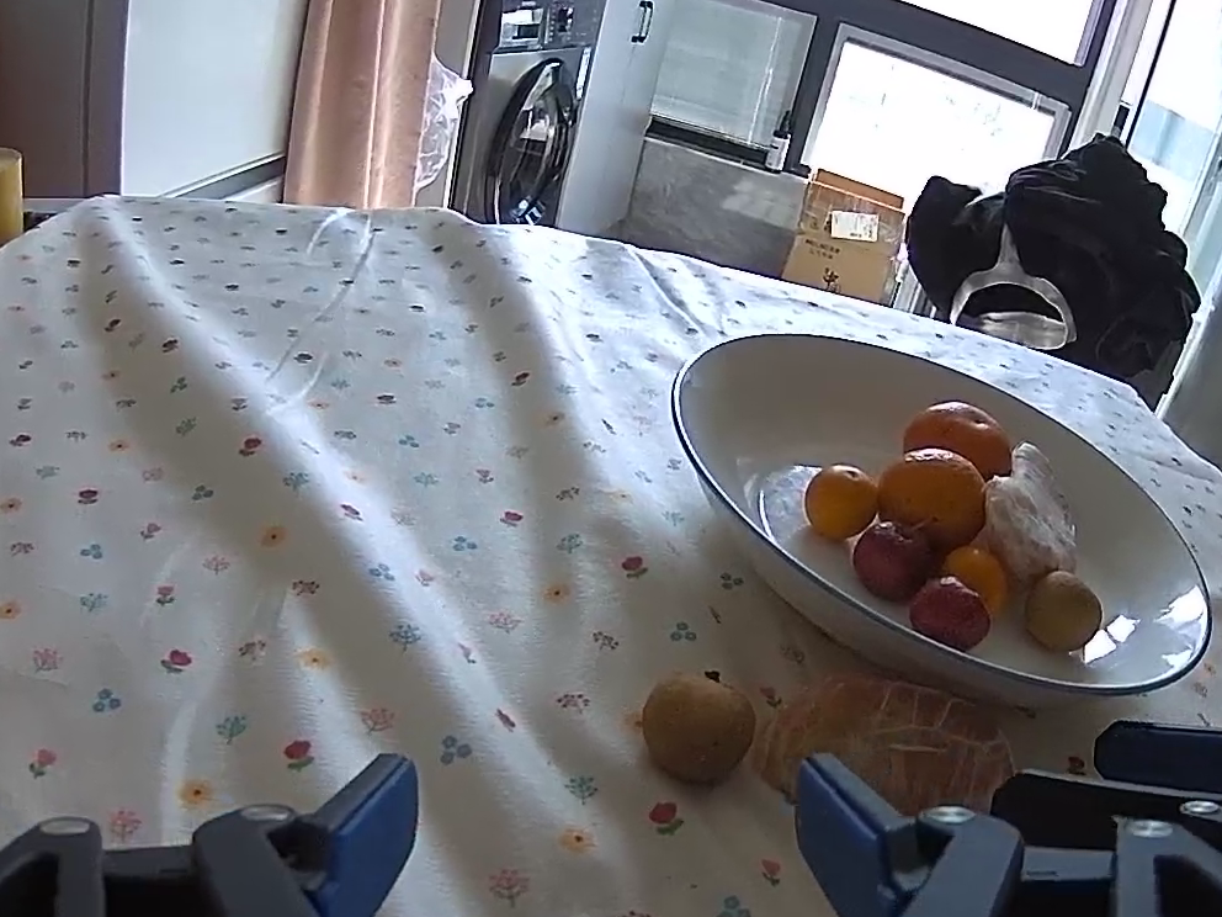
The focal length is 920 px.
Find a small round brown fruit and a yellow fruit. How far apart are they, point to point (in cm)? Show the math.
Small round brown fruit: pixel (1062, 613), depth ≈ 27.6 cm
Yellow fruit: pixel (843, 496), depth ≈ 30.2 cm
Offset in the image plane ≈ 8.1 cm
Depth offset = 30.2 - 27.6 = 2.6 cm
Straight-line distance = √(offset in the image plane² + depth offset²) = √(8.1² + 2.6²) = 8.5 cm
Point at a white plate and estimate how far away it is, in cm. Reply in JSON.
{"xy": [781, 407], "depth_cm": 35.0}
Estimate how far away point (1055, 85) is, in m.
2.286
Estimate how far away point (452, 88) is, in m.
1.360
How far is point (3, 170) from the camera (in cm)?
36.3
